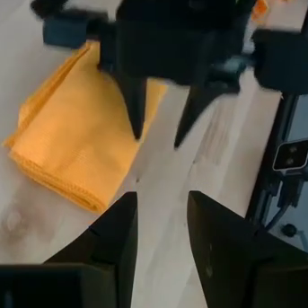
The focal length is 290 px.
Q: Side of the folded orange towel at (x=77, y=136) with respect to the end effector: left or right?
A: left
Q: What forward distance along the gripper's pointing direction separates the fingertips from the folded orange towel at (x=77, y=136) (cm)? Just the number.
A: 14.1
